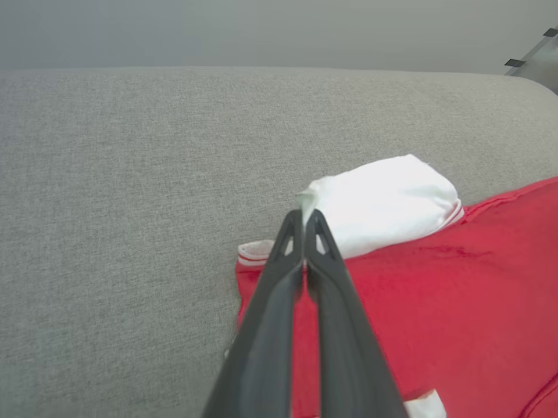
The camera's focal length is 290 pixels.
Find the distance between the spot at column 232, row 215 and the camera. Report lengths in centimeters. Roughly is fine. Its depth is about 23 centimeters.
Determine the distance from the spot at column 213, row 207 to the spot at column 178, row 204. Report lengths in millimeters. Approximately 26 millimeters.
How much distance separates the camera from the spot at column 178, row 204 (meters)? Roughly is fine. That's 0.22 meters.
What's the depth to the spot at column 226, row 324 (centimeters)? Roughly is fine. Depth: 19 centimeters.
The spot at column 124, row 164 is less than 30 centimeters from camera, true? yes
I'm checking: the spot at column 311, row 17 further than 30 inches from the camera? no
